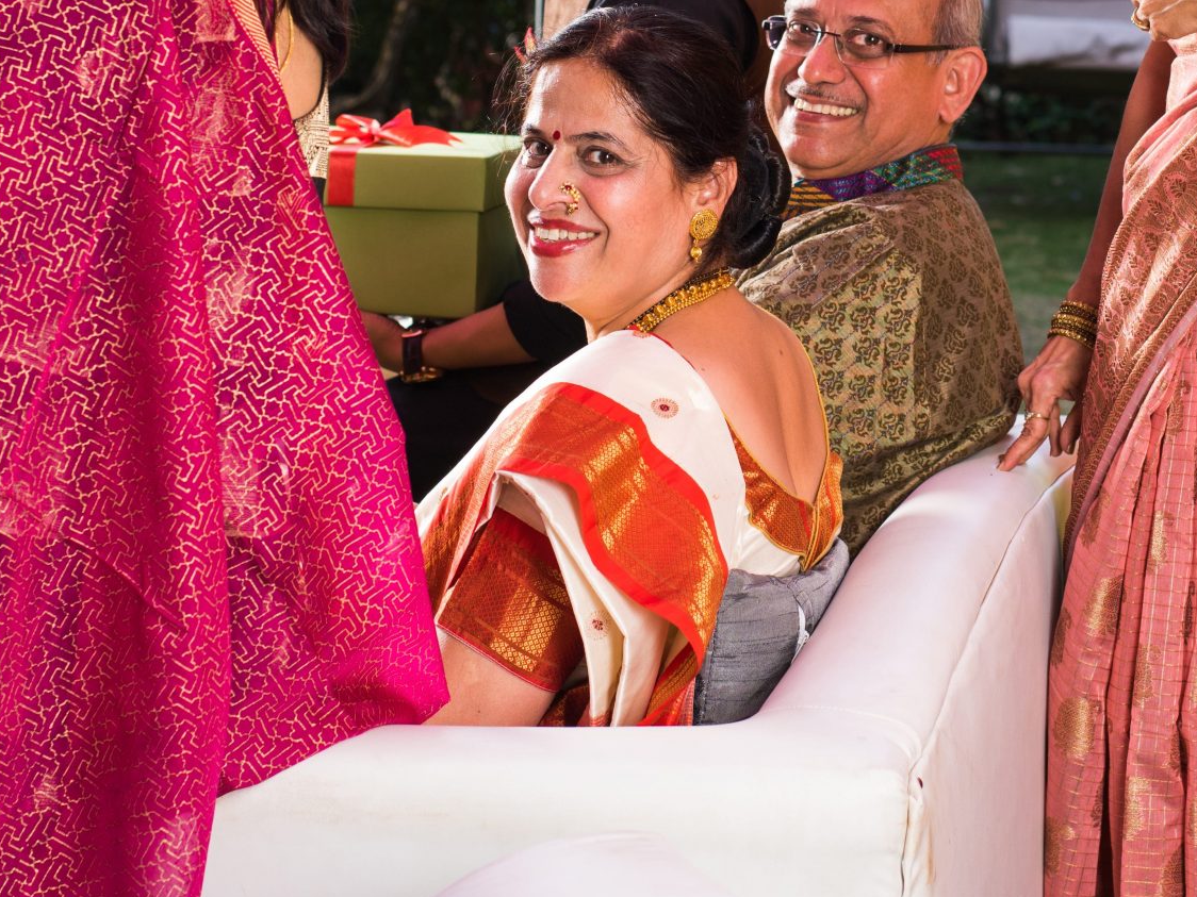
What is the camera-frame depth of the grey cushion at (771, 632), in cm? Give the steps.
Opposite edges: (839, 539), (734, 722)
True size parallel to the image plane ≈ 15.2 cm
Apparent size = √((839 - 734)² + (722 - 539)²) = 211 px
Focal length ≈ 2550 px
Distance = focal length · true size / apparent size = 2550 · 15.2 / 211 = 183.7 cm
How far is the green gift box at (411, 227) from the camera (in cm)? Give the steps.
Opposite edges: (325, 221), (509, 221)
True size parallel to the image plane ≈ 21.4 cm
Apparent size = 509 - 325 = 184 px
Distance = focal length · true size / apparent size = 2550 · 21.4 / 184 = 296.6 cm
